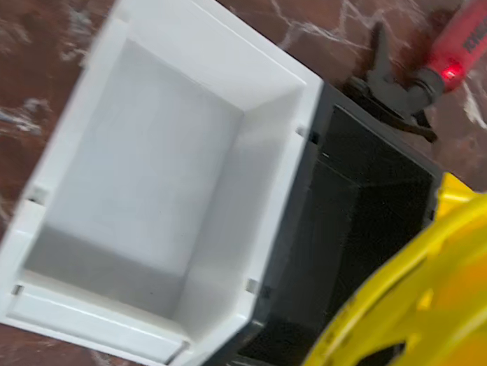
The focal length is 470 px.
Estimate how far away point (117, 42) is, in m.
0.225
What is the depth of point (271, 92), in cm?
29.8
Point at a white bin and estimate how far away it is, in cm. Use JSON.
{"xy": [127, 267], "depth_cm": 29.5}
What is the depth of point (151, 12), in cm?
26.1
